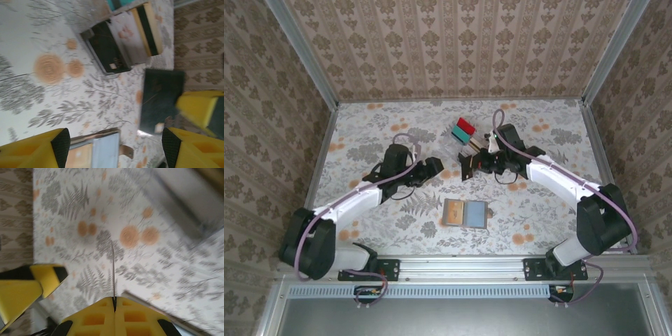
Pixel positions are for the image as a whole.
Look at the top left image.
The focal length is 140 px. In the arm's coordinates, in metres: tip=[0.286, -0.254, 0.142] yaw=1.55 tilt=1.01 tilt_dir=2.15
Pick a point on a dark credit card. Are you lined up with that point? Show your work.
Dark credit card: at (160, 98)
Spot straight below the gripper: (35, 115)
Error right in the image ≈ 0.094 m
Error up in the image ≈ 0.019 m
Image right, in the arm's axes = (cos(yaw), sin(yaw)) = (cos(1.55), sin(1.55)) = (0.021, 1.000)
Image up, in the arm's axes = (-sin(yaw), cos(yaw)) = (-1.000, 0.021)
Move = error right · image right + error up · image up = 0.094 · (0.021, 1.000) + 0.019 · (-1.000, 0.021) = (-0.017, 0.094) m
Goal = tip + move = (0.286, -0.254) + (-0.017, 0.094) = (0.269, -0.160) m
Distance to move = √((-0.017)² + 0.094²) = 0.096 m
Lined up (within 0.02 m)? 0.096 ≥ 0.02, so no
